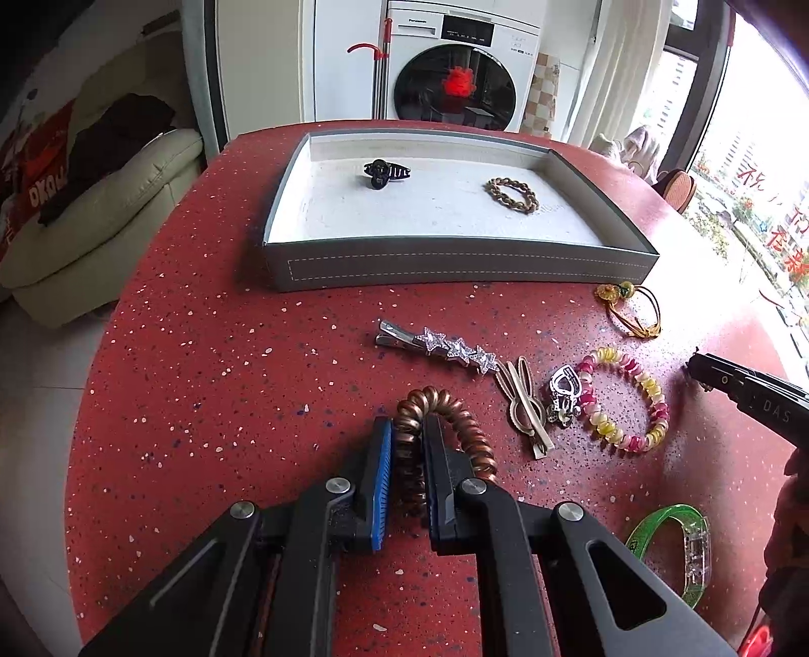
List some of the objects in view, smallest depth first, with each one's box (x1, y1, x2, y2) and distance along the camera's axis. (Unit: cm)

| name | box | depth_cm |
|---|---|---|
| pink and yellow bracelet | [575, 347, 669, 452] | 13.9 |
| silver star hair clip | [375, 320, 499, 374] | 15.1 |
| black hair claw clip | [364, 159, 411, 190] | 23.9 |
| brown beaded bracelet | [484, 177, 540, 214] | 24.2 |

